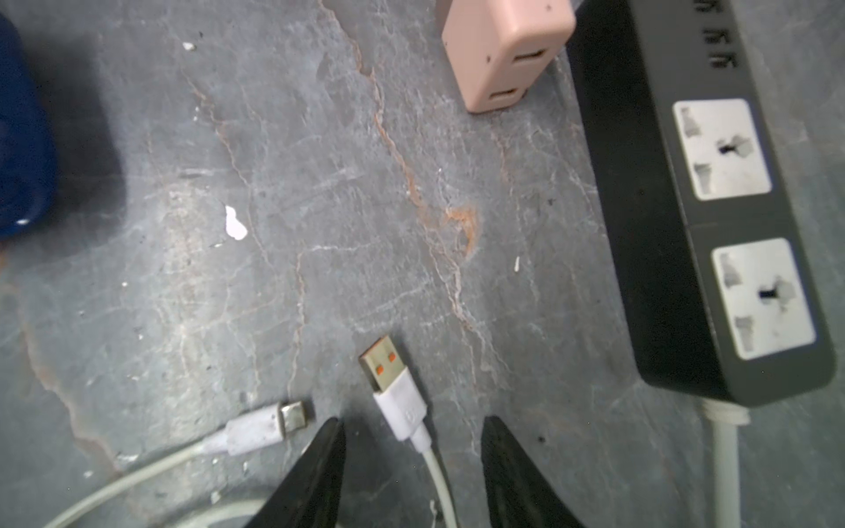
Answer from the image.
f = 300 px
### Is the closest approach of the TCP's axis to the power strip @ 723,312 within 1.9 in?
No

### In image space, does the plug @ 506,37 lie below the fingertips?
No

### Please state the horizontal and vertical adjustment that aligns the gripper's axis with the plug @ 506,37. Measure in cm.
right by 2.7 and up by 10.5

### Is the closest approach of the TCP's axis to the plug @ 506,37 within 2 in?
No

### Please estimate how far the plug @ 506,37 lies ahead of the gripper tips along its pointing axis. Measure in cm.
4.5

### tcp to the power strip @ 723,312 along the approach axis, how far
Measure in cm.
1.7

